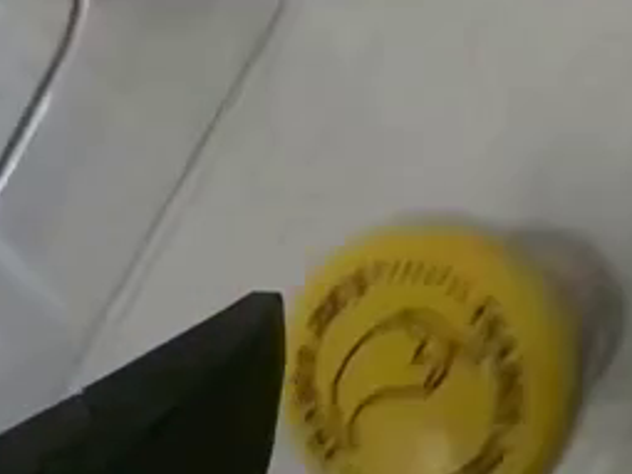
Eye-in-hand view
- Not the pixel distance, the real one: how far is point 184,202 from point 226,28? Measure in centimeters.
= 5.8
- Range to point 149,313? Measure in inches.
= 10.7
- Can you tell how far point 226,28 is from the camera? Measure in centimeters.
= 26.2
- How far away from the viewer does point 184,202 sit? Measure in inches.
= 10.5
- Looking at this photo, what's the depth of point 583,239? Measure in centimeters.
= 21.8
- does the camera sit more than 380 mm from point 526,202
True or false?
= false
